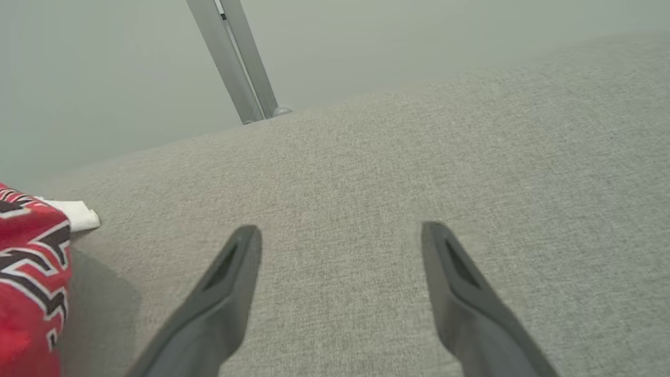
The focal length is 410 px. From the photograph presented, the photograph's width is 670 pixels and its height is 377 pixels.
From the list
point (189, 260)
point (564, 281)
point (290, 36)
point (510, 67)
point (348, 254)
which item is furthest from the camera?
point (290, 36)

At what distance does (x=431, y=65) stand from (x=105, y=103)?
0.552 metres

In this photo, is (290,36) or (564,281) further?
(290,36)

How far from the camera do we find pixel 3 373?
5.46 inches

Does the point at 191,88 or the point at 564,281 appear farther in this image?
the point at 191,88

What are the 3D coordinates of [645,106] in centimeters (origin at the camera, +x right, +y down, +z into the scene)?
(19.4, -5.1, 25.5)

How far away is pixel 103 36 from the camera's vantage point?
63.1cm

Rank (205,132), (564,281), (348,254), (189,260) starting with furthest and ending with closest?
1. (205,132)
2. (189,260)
3. (348,254)
4. (564,281)

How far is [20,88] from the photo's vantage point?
0.676 meters

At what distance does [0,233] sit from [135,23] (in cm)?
55.6

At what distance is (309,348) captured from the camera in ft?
0.571

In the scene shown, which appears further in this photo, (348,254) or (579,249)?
(348,254)

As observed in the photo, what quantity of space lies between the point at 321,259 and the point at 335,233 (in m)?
0.019

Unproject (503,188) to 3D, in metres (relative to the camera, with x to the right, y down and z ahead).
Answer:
(0.091, 0.001, 0.222)

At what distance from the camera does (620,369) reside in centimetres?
13.9

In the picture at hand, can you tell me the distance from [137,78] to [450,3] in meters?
0.507

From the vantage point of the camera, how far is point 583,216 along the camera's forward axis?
0.194 metres

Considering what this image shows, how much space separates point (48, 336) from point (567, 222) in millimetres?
232

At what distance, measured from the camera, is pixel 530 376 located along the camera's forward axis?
2.54 inches

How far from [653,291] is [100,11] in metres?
0.725

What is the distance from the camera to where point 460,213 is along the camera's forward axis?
215mm

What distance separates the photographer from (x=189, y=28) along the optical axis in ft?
2.051

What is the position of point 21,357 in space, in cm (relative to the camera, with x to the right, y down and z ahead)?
(-11.6, 6.3, 14.4)
